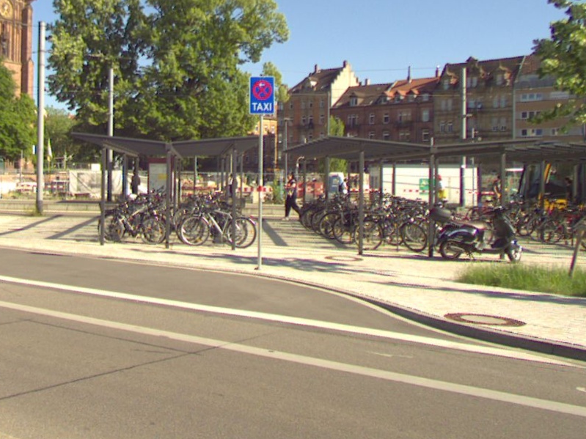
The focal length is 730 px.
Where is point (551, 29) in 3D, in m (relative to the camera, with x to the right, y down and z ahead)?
(4.32, -3.21, 13.75)

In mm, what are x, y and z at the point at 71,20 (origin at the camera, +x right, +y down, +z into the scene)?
(-18616, -16427, 59296)

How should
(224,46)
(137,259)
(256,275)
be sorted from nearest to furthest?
(256,275), (137,259), (224,46)

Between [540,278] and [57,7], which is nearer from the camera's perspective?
[540,278]

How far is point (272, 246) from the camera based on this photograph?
1840cm

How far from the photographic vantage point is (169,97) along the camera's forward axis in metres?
60.2

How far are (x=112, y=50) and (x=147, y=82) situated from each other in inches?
422

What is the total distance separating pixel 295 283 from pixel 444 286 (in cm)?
232

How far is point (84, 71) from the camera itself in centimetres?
6100

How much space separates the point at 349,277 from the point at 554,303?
10.4 ft

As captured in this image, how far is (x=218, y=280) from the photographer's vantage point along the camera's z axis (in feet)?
37.1

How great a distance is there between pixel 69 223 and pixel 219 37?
38.1m

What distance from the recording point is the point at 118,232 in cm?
1696

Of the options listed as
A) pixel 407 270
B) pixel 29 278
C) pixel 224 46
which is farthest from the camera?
pixel 224 46

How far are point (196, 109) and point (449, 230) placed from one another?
46.8m

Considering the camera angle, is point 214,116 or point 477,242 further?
point 214,116

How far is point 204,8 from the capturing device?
186ft

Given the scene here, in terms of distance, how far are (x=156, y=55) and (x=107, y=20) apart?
5.52 m

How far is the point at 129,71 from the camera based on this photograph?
63.3 metres

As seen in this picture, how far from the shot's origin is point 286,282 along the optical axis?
37.0 ft

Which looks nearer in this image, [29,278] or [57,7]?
[29,278]

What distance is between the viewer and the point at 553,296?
1168 cm

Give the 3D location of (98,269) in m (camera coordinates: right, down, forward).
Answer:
(-3.26, 0.85, 12.13)
